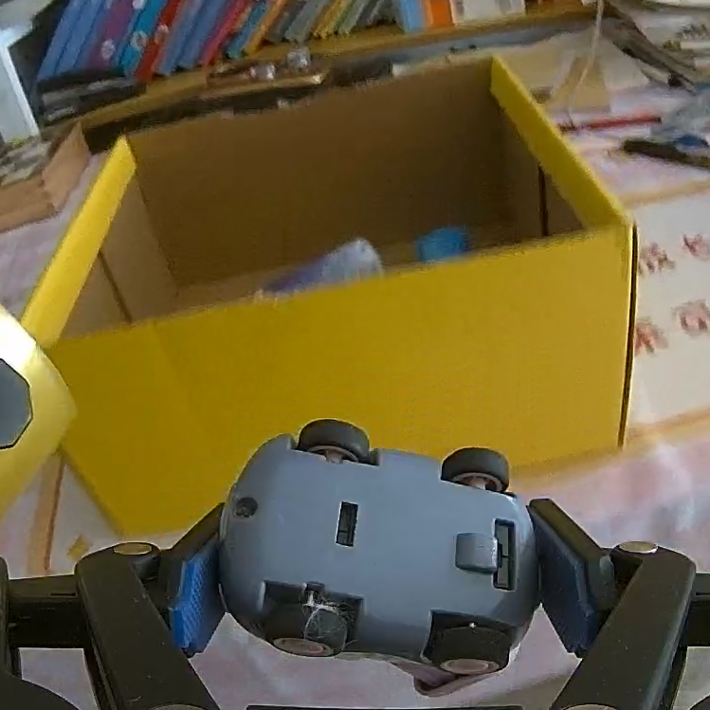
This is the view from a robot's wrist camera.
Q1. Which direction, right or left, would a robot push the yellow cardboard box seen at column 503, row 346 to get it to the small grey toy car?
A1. Left.

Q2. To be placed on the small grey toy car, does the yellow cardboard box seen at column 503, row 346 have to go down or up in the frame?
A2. Down.

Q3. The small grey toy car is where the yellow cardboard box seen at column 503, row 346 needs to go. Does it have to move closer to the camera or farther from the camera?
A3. Closer.

